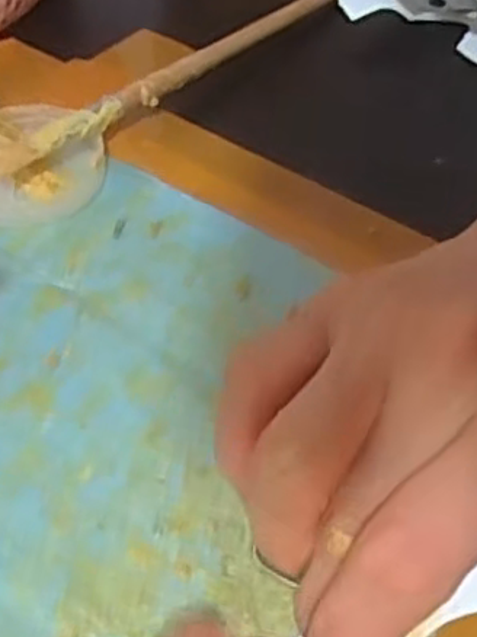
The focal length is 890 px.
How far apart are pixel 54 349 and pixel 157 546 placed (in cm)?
8.3

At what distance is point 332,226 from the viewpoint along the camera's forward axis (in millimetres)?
356

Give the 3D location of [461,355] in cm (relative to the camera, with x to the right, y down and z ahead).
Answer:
(4.9, 0.8, 20.4)

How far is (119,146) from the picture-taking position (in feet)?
1.287

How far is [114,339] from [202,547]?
0.084 m

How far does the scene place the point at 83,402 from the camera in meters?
0.300

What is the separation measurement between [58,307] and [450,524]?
17.7 cm

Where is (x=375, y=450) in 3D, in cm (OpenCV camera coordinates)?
(3.1, 3.0, 21.0)

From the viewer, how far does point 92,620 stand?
0.251m

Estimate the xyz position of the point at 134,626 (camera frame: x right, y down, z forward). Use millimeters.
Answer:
(-29, 84, 252)

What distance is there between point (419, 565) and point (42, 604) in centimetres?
11.5

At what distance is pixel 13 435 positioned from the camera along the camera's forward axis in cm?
29.0

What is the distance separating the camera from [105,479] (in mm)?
280

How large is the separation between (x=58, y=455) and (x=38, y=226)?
108 mm

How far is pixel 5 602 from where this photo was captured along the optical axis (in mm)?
253

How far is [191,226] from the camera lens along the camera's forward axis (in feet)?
1.167

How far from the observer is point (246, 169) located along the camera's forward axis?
0.379 metres

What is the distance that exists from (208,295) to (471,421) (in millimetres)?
150
